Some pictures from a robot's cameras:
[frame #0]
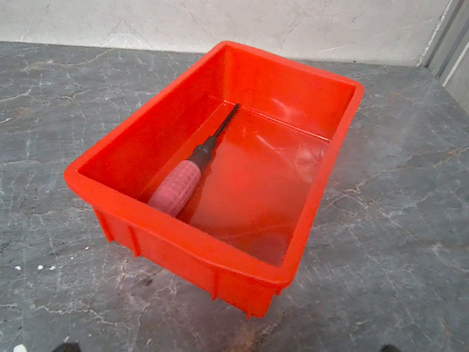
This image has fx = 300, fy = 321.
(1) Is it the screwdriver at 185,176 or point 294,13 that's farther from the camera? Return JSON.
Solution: {"result": "point 294,13"}
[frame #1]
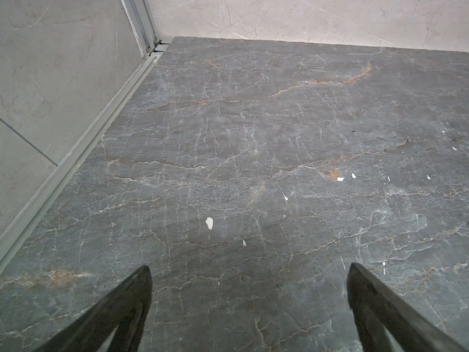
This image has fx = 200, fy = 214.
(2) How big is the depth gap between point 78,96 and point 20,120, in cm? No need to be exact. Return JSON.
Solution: {"result_cm": 6}
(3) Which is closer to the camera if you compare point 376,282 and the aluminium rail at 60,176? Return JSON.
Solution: {"result": "point 376,282"}
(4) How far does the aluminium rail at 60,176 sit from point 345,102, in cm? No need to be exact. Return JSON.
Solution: {"result_cm": 38}
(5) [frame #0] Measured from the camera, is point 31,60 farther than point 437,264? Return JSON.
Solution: {"result": true}
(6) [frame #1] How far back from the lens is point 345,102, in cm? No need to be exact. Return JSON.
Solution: {"result_cm": 25}
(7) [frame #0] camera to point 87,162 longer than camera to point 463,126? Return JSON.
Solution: {"result": false}
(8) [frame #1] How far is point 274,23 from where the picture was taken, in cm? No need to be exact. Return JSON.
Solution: {"result_cm": 35}
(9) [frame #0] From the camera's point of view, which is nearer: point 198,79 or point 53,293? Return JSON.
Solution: {"result": "point 53,293"}
